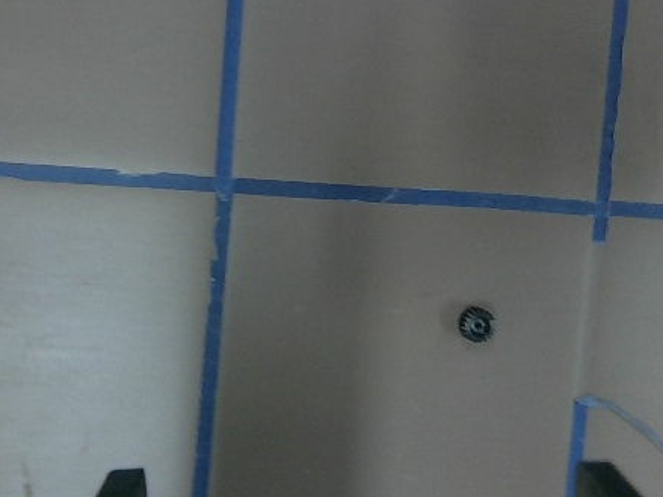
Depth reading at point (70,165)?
Roughly 41.1 centimeters
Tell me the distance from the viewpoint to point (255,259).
Roughly 43.0 centimeters
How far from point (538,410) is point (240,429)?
Roughly 19.2 centimeters
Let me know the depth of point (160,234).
Roughly 42.1 centimeters
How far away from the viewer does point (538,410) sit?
Roughly 46.3 centimeters
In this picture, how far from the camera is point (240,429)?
Roughly 43.6 centimeters
